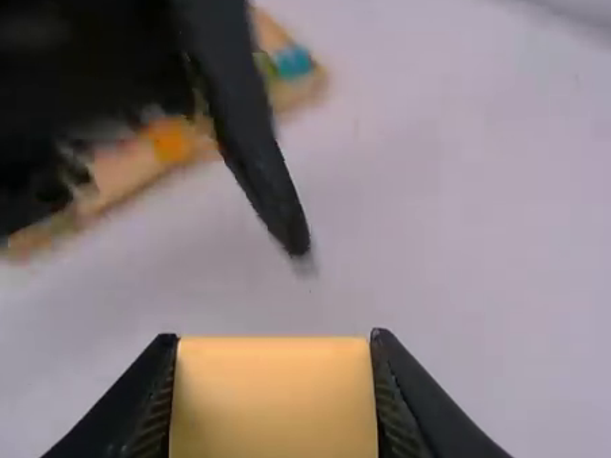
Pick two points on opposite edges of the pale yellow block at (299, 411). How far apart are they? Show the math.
Actual span ≈ 3.1 cm
Endpoints: (173, 411), (373, 411)
Span in the image = 373 - 173 = 200 px
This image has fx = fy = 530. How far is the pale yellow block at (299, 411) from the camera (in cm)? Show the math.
Distance = focal length * actual span / span in the image = 530 * 3.1 / 200 = 8.2 cm
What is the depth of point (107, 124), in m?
0.159
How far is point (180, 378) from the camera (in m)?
0.083
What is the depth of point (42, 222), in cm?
16.5
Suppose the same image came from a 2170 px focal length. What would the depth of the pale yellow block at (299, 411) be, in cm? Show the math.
Distance = focal length * actual span / span in the image = 2170 * 3.1 / 200 = 33.6 cm
